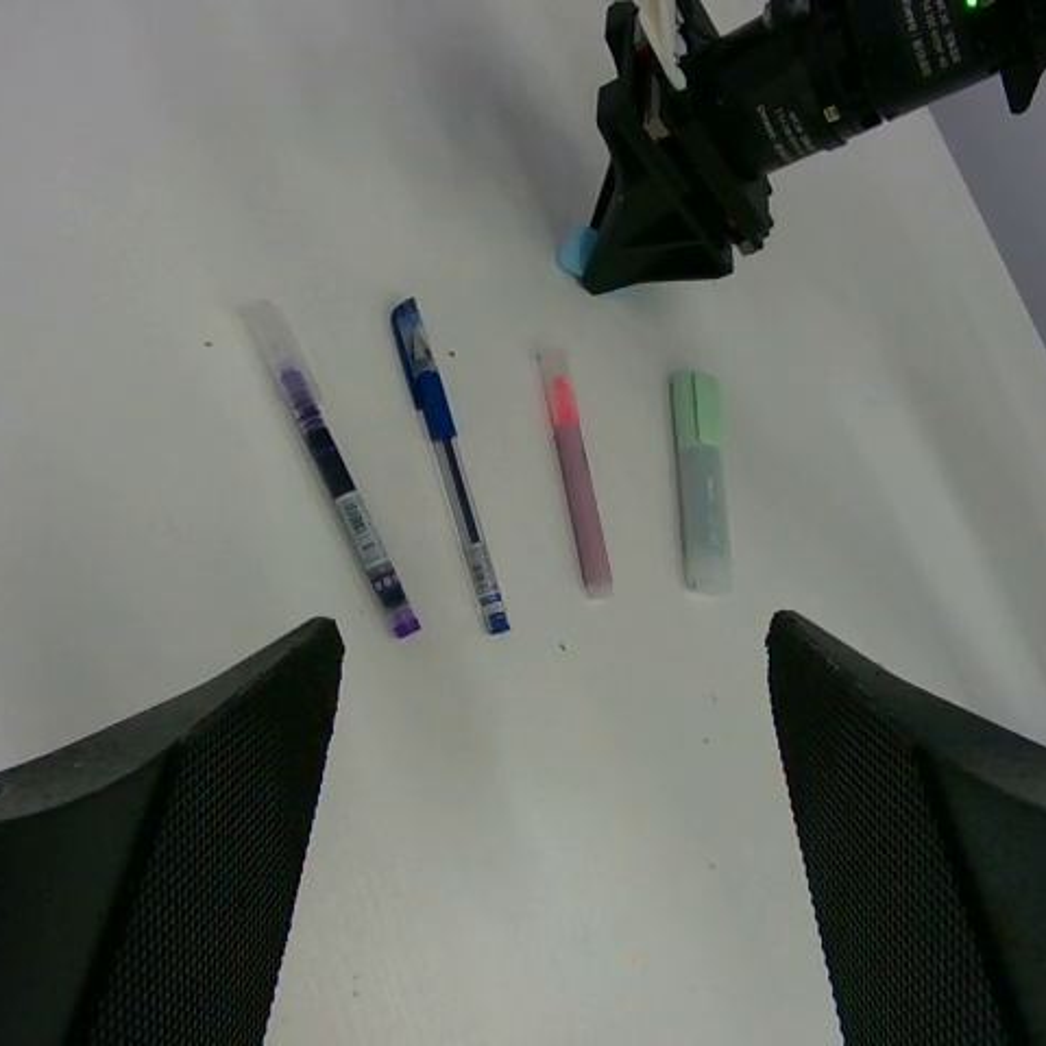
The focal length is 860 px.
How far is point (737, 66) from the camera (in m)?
0.326
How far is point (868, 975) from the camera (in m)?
0.100
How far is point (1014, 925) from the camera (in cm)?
6.7
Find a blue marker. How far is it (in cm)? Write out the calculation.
Location: (421, 371)
Opposite edges: (400, 305), (504, 633)
Size in pixels = sqrt((504 - 400)^2 + (633 - 305)^2) = 344 px
Real size: about 14.7 cm
Distance from the camera = focal length * real size / size in pixels = 860 * 14.7 / 344 = 36.8 cm
